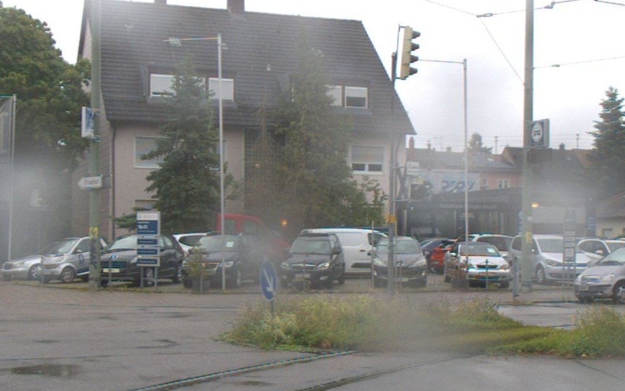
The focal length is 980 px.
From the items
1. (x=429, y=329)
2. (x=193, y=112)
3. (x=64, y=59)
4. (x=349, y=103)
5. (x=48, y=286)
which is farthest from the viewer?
(x=349, y=103)

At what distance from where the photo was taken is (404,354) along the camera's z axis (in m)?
12.9

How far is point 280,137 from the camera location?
49.7 metres

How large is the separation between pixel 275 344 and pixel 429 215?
126 ft

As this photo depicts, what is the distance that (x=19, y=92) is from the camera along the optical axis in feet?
134

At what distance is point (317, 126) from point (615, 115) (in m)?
37.7

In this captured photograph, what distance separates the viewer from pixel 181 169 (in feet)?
139

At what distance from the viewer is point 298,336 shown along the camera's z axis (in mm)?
13960

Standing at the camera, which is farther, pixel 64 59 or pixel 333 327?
pixel 64 59

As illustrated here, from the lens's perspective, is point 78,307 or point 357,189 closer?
point 78,307

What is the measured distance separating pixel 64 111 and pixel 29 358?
1224 inches

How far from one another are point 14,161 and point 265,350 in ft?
89.5

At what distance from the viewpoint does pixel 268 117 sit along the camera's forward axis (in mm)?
49152

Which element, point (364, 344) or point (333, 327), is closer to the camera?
point (364, 344)

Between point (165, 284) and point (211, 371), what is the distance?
20008 millimetres

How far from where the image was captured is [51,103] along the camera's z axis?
1637 inches

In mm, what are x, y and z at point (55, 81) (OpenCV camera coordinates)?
(-11321, -4775, 42665)

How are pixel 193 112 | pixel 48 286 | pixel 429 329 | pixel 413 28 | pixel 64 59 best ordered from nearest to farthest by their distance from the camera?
pixel 429 329
pixel 413 28
pixel 48 286
pixel 193 112
pixel 64 59

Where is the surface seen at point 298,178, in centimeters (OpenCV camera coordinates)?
(-67, -78, 4665)

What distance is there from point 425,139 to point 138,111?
79.8 ft

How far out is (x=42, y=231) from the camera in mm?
64019

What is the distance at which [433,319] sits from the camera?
16.0 metres

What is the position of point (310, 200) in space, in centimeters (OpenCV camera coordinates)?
(-9, 24, 4610)
